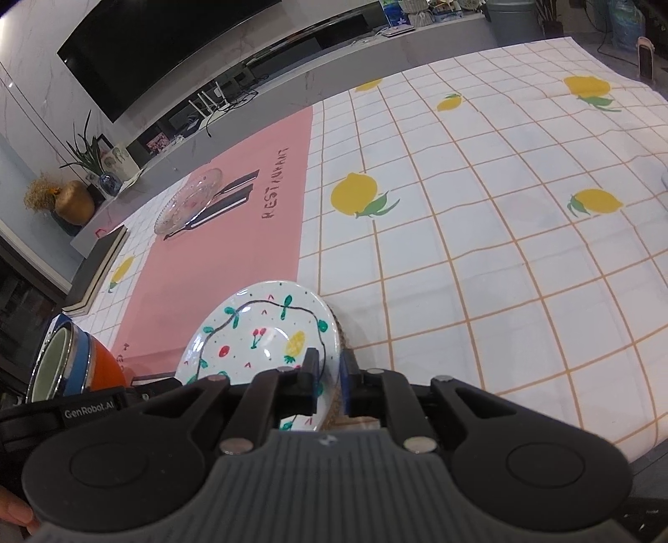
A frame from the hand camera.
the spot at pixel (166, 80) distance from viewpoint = 1.34 m
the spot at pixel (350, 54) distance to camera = 1.15 m
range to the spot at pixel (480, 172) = 0.24 m
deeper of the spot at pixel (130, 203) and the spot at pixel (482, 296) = the spot at pixel (130, 203)
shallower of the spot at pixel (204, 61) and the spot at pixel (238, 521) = the spot at pixel (238, 521)
